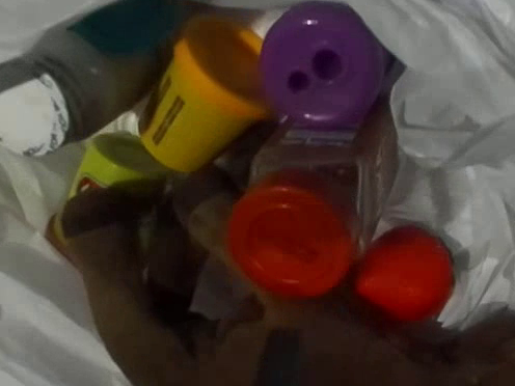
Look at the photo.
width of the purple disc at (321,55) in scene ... 0.05 m
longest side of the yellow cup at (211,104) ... 0.07 m
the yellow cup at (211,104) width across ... 0.04 m
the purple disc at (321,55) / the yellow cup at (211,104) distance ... 0.05 m
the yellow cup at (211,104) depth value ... 0.30 m
